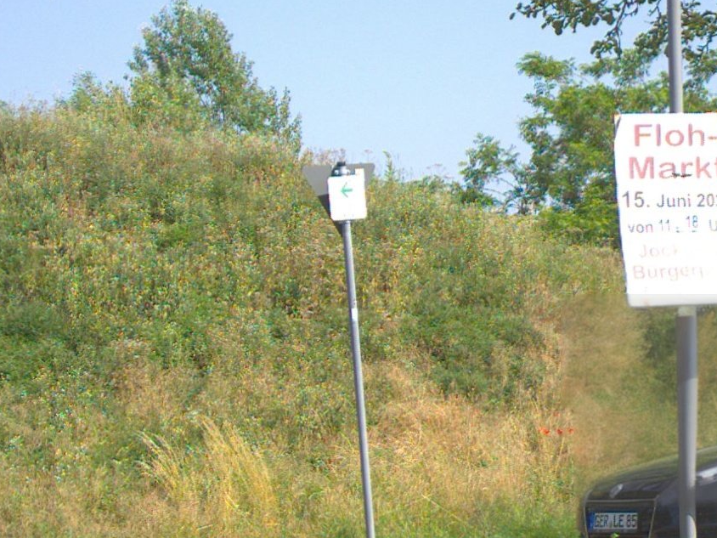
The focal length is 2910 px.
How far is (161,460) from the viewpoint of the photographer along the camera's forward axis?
26.7m

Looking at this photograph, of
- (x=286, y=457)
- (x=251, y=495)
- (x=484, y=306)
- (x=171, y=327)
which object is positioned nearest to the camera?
(x=251, y=495)

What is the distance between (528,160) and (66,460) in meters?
27.5

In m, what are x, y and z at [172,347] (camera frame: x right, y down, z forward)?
(-1.78, 0.74, 27.89)

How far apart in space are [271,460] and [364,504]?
3.20 ft

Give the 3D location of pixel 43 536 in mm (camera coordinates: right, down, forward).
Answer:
(-2711, 2285, 25019)

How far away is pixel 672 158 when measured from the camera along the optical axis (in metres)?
52.5

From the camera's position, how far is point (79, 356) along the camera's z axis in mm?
27812

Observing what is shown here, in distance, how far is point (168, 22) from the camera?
7556cm

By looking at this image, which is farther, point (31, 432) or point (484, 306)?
point (484, 306)

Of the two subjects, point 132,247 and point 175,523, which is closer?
point 175,523

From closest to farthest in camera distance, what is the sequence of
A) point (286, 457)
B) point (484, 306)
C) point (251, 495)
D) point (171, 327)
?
1. point (251, 495)
2. point (286, 457)
3. point (171, 327)
4. point (484, 306)

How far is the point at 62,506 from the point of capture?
25.3 meters

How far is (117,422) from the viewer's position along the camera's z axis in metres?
26.8

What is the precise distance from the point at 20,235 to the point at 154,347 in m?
2.40

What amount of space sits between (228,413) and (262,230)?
143 inches

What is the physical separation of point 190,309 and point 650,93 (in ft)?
77.3

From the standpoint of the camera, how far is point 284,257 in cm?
2992

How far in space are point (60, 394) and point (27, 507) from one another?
1.98 meters

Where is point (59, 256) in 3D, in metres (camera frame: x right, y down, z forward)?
(-2.99, -0.13, 29.11)

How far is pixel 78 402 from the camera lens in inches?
1068

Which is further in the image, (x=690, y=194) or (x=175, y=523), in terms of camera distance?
(x=690, y=194)

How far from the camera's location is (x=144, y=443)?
26.6 m
